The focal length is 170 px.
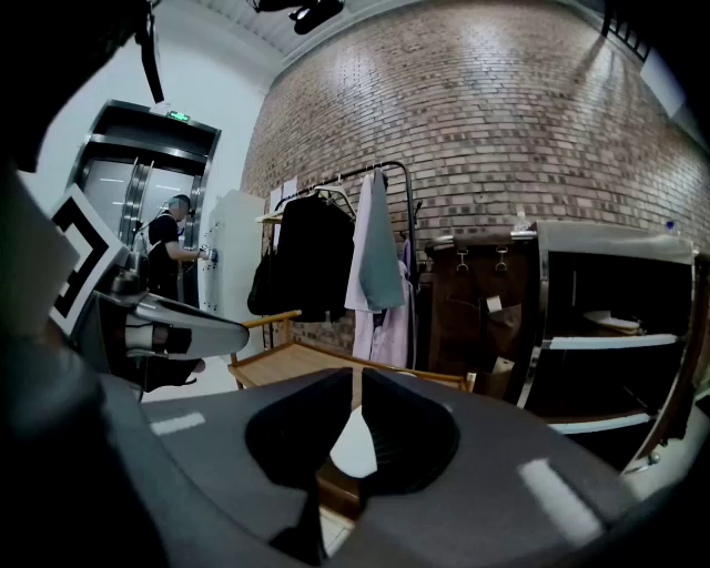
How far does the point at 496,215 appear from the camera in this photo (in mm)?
666

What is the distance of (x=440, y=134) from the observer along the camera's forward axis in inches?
29.89

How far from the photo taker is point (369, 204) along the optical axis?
0.544 meters

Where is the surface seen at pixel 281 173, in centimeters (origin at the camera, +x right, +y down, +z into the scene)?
(-80.1, -116.3, 151.5)

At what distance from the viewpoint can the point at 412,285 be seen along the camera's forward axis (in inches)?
25.64

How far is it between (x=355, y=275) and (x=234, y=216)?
158.5cm

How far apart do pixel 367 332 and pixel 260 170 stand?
2.384m

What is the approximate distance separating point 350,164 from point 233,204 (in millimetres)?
1205

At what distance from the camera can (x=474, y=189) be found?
71.1 cm

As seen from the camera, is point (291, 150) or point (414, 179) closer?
point (414, 179)

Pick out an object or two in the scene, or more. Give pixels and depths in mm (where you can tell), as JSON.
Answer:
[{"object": "person", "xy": [168, 239]}, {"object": "cart", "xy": [291, 361], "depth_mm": 515}, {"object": "white slipper", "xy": [353, 445]}]

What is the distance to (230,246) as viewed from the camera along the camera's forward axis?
136.9 cm

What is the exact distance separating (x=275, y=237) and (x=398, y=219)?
920 mm

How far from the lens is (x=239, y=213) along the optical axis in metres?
1.413

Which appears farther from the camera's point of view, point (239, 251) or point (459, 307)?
point (239, 251)

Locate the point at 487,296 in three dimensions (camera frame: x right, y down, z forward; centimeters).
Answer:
(35.8, 3.9, 38.9)

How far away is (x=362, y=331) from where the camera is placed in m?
0.691

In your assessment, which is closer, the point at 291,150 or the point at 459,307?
the point at 459,307
